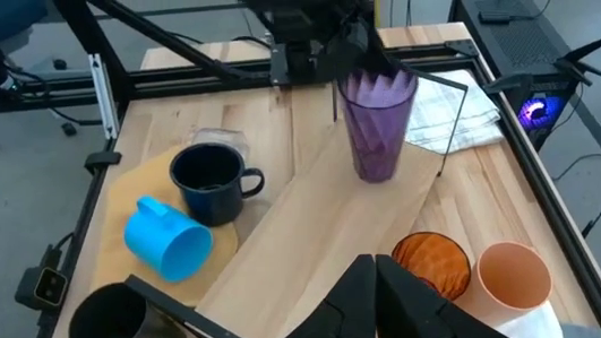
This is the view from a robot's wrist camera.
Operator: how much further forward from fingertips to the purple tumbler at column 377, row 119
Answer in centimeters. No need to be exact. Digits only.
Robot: 32
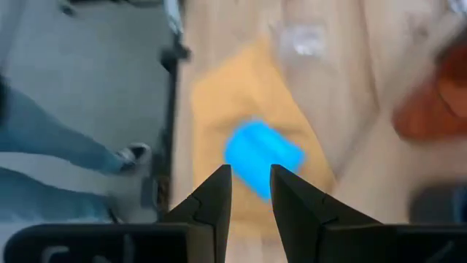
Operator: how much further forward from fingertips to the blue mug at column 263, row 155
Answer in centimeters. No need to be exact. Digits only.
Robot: 17
